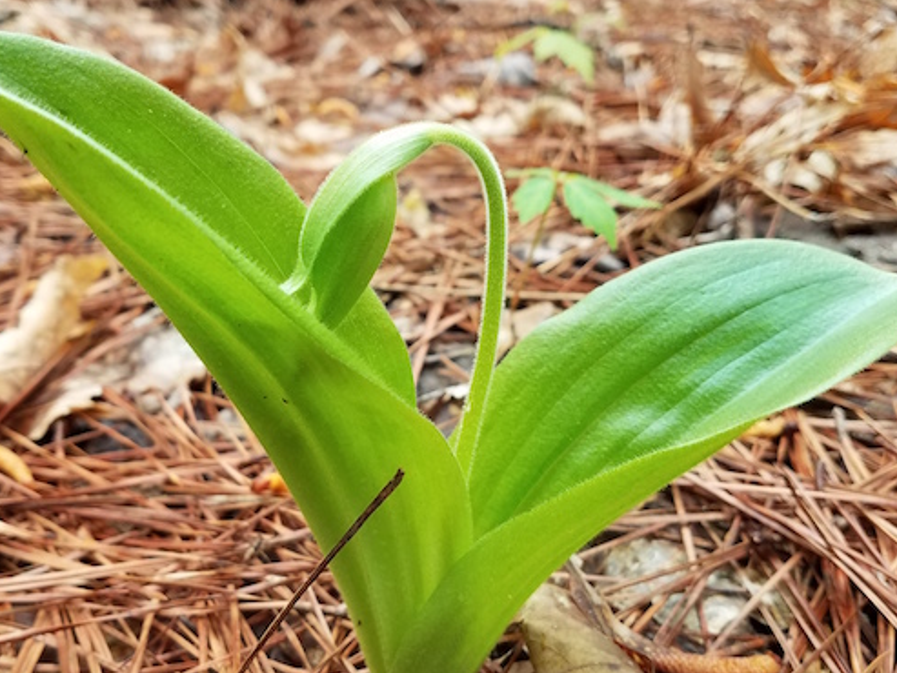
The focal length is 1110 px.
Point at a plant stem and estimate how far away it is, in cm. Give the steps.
Position in the image: (490, 286)
Opposite edges: (464, 475), (483, 144)
Size in pixels = √((483 − 464)² + (475 − 144)²) = 332 px
Physical size ≈ 4.8 cm
Depth = focal length × physical size / size in pixels = 1110 × 4.8 / 332 = 16.0 cm
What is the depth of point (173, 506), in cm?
23.9
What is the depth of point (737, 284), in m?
0.179
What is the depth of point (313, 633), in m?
0.203
